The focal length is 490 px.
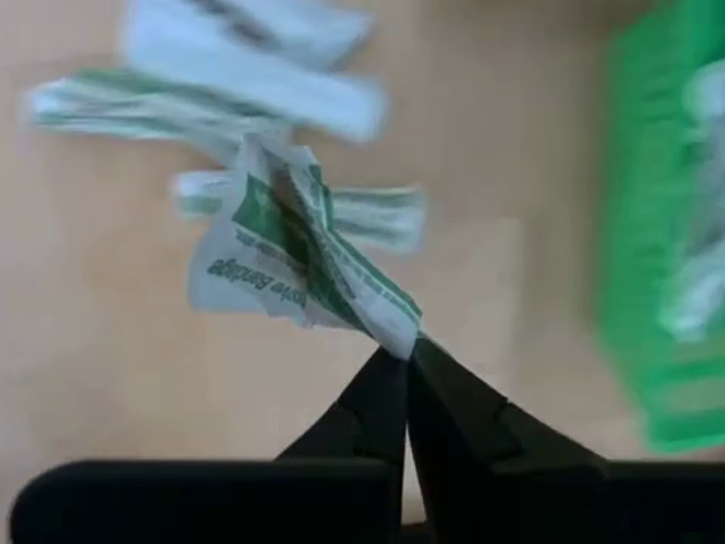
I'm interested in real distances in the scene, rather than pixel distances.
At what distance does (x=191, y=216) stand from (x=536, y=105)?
13.4 cm

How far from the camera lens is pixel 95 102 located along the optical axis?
15.8 centimetres

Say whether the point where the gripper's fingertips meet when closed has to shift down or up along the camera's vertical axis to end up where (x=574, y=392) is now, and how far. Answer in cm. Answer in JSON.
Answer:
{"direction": "down", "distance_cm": 3.7}

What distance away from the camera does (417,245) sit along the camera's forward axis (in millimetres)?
194

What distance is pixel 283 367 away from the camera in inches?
8.25

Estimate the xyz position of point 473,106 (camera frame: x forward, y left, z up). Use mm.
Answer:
(176, -40, 60)

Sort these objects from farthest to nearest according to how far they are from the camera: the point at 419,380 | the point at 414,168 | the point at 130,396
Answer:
the point at 130,396 → the point at 414,168 → the point at 419,380

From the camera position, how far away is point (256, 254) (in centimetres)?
9.4

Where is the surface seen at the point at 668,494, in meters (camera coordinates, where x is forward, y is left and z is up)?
(0.034, -0.022, -0.016)

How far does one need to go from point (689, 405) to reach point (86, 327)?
0.26 meters

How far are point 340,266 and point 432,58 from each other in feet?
0.36

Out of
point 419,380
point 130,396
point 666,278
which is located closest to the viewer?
point 419,380

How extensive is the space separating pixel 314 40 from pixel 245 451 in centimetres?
17.6

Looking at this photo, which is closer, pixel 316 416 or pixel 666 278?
pixel 666 278

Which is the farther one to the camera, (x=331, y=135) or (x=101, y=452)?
(x=101, y=452)

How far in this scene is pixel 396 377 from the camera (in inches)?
3.29

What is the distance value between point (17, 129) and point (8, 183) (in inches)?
0.79

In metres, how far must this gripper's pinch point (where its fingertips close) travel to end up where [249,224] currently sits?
0.04

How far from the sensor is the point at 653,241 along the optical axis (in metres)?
0.16

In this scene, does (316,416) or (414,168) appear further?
(316,416)

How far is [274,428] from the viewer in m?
0.22

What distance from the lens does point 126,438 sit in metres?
0.22

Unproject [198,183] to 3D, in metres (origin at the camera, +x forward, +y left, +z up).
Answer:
(0.176, 0.059, 0.032)

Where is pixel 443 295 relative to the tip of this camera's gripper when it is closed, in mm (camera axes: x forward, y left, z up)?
(95, -24, 9)

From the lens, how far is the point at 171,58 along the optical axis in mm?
156

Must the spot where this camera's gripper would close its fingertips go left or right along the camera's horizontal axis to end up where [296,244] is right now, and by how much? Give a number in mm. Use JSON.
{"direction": "left", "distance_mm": 22}
